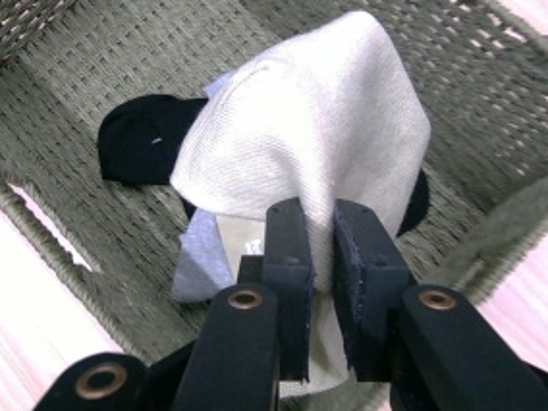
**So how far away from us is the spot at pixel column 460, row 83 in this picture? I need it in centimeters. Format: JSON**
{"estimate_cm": 27.8}

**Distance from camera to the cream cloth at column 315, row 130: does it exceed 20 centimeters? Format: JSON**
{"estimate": false}

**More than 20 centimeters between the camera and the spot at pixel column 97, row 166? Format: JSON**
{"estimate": true}

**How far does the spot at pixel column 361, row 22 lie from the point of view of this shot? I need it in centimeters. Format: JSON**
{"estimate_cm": 13.6}

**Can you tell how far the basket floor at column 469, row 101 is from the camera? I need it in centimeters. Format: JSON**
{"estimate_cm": 28.3}

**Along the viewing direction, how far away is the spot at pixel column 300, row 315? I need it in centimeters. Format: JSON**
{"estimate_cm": 7.9}

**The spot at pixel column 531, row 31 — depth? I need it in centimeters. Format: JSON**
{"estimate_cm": 21.1}

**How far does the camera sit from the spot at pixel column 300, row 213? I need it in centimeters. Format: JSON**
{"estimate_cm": 10.0}

